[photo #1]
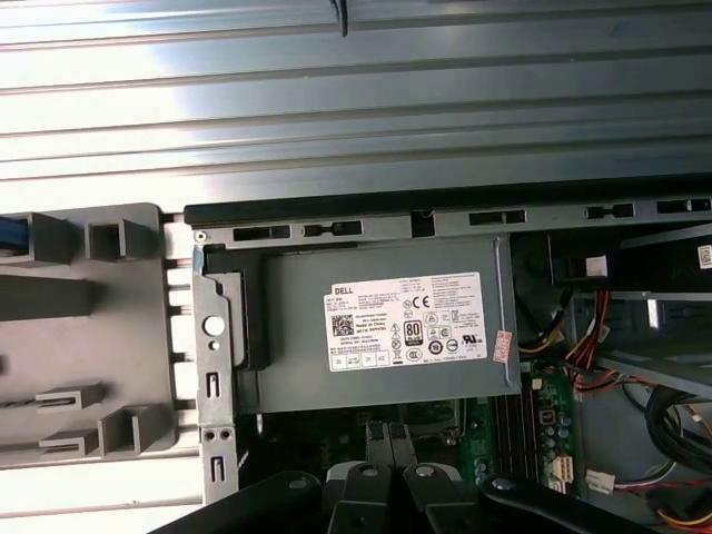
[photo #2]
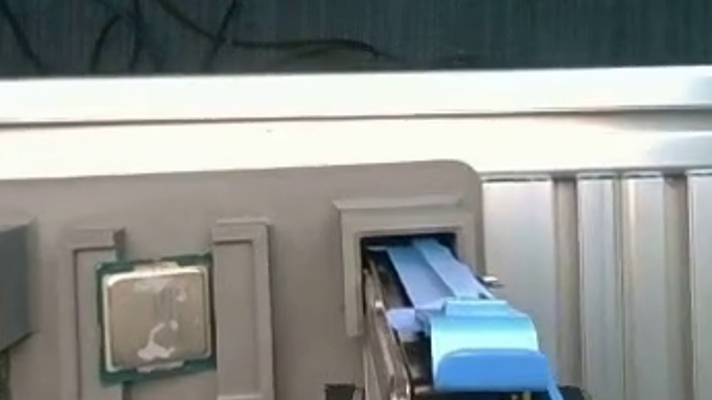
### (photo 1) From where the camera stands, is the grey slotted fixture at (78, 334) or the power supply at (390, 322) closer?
The power supply.

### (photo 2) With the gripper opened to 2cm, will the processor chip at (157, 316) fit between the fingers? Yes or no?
No.

